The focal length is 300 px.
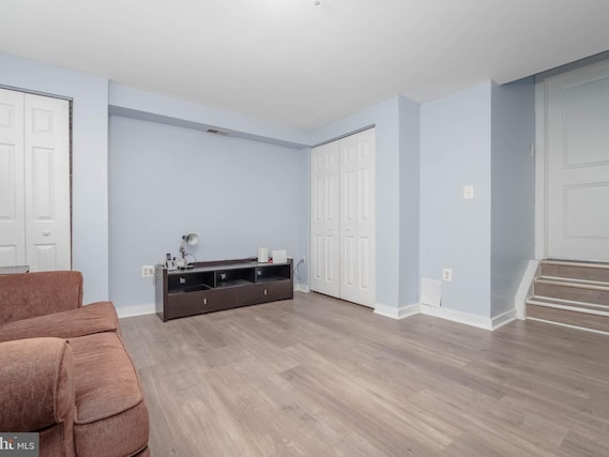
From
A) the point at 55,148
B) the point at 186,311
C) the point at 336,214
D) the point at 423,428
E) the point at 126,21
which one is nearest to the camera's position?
the point at 423,428

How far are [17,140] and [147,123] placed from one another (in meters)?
1.12

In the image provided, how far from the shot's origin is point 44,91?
98.7 inches

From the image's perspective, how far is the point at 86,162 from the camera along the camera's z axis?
2.65 m

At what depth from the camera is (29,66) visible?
2462mm

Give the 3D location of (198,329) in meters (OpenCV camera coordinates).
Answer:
(-0.96, 0.92, 2.77)

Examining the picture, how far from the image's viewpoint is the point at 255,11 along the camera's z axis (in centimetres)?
189

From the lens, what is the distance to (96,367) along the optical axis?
115 cm

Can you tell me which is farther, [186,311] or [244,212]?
[244,212]

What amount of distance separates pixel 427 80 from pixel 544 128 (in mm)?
1718

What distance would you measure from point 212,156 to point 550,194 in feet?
12.9

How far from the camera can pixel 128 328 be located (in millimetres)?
2787

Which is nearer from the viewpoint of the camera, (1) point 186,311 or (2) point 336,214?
(1) point 186,311

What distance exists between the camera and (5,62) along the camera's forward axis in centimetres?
238

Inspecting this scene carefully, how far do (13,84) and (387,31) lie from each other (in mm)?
2895

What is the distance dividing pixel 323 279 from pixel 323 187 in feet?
4.13

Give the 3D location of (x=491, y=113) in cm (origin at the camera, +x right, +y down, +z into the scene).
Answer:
(173, -106, 277)

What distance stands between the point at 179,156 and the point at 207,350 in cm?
222

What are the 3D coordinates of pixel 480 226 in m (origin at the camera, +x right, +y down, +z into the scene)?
(1.67, -0.02, 2.85)

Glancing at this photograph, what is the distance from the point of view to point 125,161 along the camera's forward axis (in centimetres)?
316

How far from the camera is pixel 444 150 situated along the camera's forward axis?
311 centimetres

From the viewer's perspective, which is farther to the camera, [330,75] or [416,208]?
[416,208]

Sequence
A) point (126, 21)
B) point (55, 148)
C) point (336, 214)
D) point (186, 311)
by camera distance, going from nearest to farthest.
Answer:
point (126, 21) → point (55, 148) → point (186, 311) → point (336, 214)
